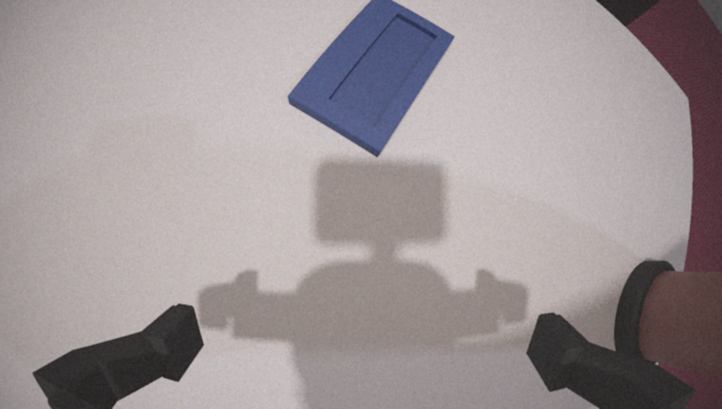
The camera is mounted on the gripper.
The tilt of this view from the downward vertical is 10°.
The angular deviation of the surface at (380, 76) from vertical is 90°.
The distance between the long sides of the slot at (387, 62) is 1 in.
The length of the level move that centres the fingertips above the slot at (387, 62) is 5 in.
